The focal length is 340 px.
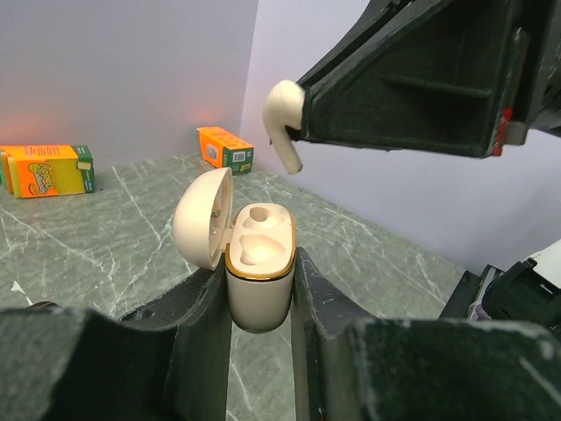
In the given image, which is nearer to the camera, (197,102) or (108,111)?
(108,111)

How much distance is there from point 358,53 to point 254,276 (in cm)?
8.2

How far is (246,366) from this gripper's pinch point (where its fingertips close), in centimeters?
28.7

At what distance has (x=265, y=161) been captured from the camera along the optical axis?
0.973 m

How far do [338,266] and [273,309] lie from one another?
0.500m

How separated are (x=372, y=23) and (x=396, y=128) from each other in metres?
0.046

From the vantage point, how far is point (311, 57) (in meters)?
0.793

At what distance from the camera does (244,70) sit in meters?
0.916

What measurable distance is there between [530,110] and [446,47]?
0.044 m

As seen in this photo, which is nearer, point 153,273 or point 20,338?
point 20,338

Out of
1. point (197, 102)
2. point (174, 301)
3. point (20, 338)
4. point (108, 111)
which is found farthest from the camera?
point (197, 102)

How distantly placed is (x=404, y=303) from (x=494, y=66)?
46.9 centimetres

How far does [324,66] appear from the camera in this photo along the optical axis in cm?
12.5

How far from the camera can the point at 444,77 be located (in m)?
0.132

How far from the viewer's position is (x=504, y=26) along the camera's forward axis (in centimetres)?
12.6

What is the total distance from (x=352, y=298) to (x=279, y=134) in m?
0.454

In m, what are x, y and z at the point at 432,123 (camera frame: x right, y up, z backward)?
(0.060, 0.035, -0.133)

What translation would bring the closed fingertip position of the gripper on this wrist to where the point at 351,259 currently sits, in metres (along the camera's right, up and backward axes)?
(0.135, -0.066, -0.470)

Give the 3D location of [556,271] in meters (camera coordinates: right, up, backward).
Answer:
(0.293, -0.062, -0.360)

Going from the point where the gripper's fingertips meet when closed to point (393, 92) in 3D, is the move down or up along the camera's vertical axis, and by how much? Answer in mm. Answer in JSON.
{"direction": "up", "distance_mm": 60}

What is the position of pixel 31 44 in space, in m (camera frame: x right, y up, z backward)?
(-0.409, 0.278, -0.561)

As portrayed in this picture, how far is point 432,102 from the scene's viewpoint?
0.130 m

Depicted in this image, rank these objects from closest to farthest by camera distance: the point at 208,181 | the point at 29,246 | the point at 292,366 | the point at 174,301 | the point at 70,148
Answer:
1. the point at 174,301
2. the point at 208,181
3. the point at 292,366
4. the point at 29,246
5. the point at 70,148

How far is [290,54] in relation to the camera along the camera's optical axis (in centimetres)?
82.5

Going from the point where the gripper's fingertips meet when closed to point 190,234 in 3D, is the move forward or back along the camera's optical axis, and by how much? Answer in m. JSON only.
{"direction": "back", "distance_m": 0.049}

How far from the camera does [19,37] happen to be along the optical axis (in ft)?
1.787
